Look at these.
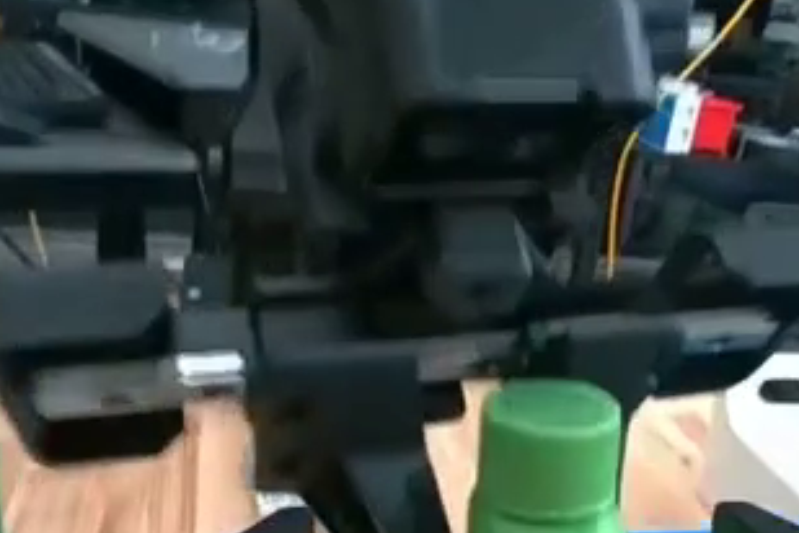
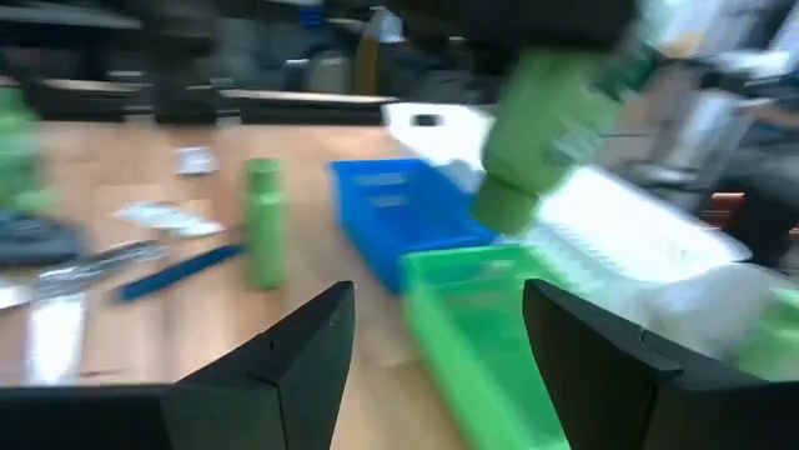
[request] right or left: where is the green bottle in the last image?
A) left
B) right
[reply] A) left
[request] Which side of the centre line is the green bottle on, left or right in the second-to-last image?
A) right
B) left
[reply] A) right
